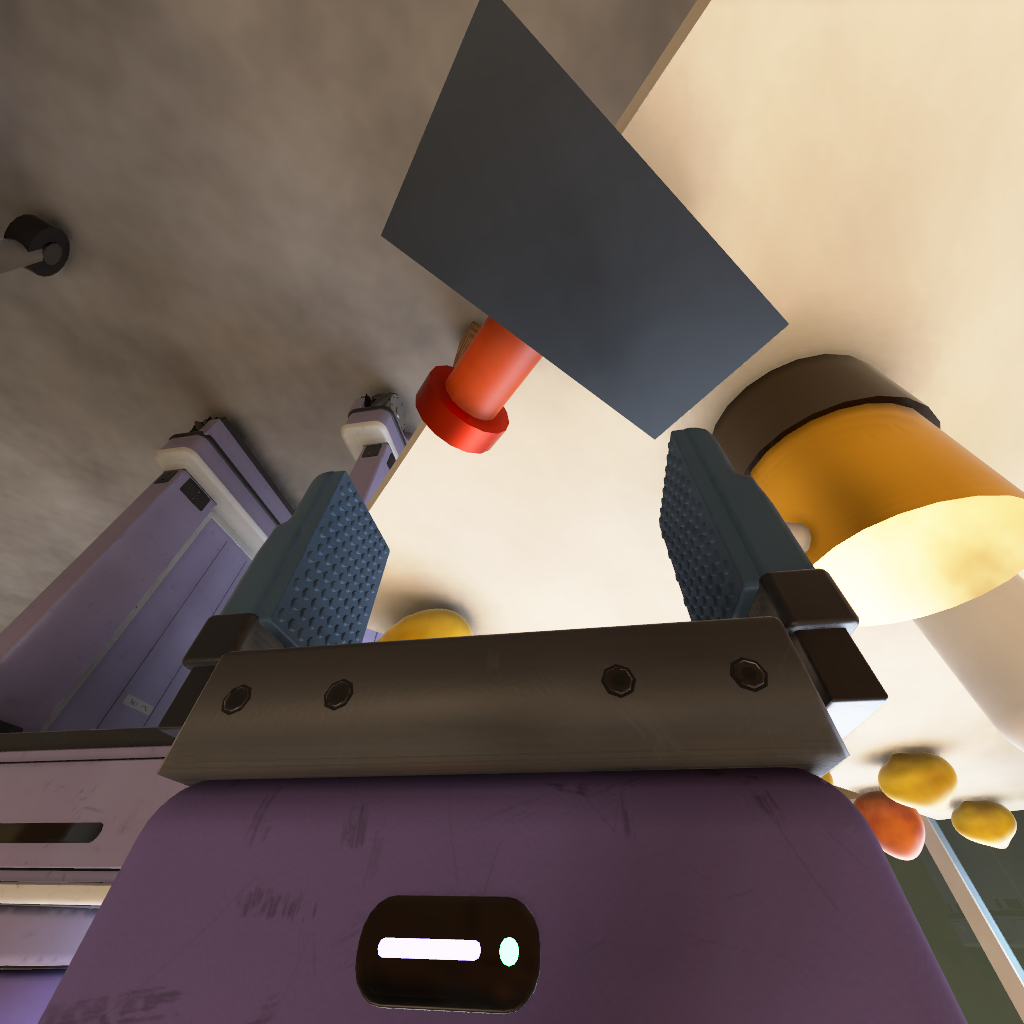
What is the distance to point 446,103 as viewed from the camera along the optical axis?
0.093 meters

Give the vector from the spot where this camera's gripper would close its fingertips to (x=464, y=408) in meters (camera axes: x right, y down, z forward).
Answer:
(-0.021, -0.042, 0.051)

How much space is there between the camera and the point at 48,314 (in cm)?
93.2

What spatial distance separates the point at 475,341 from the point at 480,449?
4.7 cm

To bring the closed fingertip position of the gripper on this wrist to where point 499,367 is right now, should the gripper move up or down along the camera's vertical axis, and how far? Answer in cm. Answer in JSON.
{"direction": "up", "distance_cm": 5.5}

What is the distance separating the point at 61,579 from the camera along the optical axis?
751 mm

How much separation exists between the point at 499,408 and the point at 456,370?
0.025 metres

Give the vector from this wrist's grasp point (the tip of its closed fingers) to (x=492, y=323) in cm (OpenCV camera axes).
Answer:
(-0.7, -7.1, 3.2)

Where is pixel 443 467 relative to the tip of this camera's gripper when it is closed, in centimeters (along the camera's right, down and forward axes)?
(-5.0, -2.9, 17.3)

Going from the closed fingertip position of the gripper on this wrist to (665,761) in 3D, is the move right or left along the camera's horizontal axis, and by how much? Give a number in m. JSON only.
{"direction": "right", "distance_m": 0.020}

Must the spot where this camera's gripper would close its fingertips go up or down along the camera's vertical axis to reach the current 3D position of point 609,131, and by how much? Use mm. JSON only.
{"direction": "up", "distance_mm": 84}

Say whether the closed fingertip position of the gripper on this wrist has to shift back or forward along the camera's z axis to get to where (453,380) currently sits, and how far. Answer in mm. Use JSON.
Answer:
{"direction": "forward", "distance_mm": 49}

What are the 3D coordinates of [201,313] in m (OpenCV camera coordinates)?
(-0.699, -0.447, 0.924)

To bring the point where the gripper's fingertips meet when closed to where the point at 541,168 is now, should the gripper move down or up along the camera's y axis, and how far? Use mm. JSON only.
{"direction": "up", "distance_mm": 80}

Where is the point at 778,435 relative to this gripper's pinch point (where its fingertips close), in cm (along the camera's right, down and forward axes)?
(14.4, -3.7, 9.0)

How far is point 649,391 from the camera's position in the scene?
14.1 cm

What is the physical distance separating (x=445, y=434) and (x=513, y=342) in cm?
4.9

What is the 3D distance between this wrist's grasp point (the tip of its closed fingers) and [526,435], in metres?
0.160

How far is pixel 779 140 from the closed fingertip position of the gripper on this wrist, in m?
0.200

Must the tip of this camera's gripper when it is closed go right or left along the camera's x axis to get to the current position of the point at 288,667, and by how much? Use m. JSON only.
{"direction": "left", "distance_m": 0.037}
